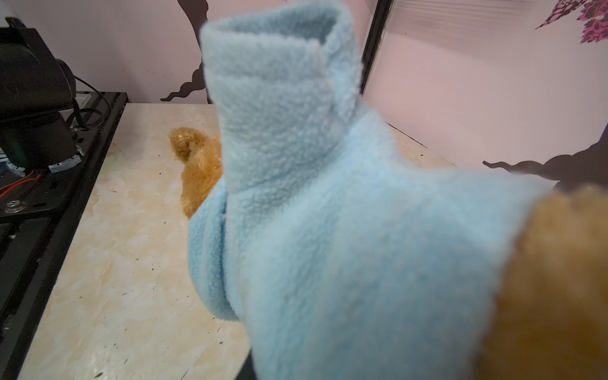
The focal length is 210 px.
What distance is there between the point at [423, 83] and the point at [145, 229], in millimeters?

726 mm

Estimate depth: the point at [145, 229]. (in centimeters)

24.7 cm

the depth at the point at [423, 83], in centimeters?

61.2 cm

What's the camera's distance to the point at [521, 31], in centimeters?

43.6 cm

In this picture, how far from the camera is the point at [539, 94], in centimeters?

42.4 cm

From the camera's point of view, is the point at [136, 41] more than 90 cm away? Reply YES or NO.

NO

